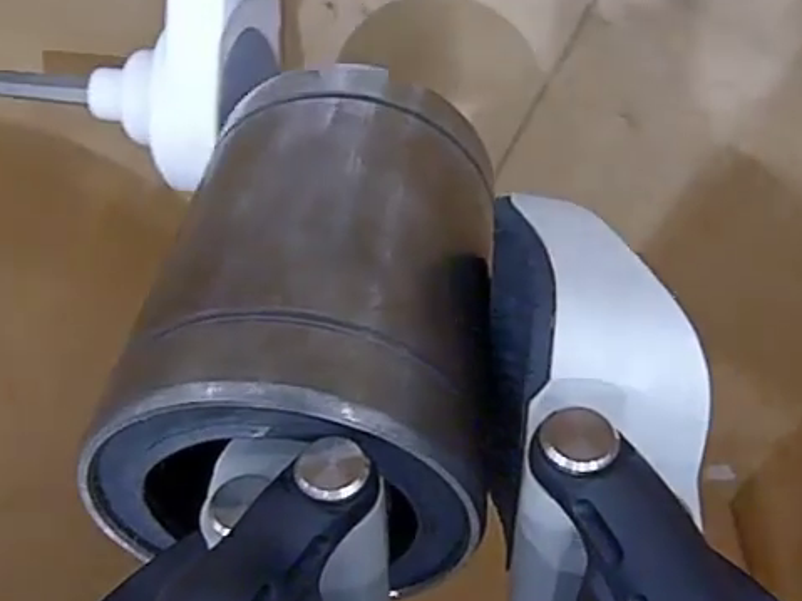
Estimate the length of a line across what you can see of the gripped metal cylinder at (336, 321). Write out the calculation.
Physical size ≈ 4.3 cm
Endpoints: (151, 294), (486, 343)
Apparent size = √((486 − 151)² + (343 − 294)²) = 339 px
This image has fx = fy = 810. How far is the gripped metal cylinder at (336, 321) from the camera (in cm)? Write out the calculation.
Depth = focal length × physical size ÷ apparent size = 810 × 4.3 ÷ 339 = 10.3 cm
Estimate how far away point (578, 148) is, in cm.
19.3
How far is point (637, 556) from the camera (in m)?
0.077
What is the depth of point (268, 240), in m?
0.104
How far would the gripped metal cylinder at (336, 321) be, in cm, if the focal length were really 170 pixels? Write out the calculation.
Depth = focal length × physical size ÷ apparent size = 170 × 4.3 ÷ 339 = 2.2 cm
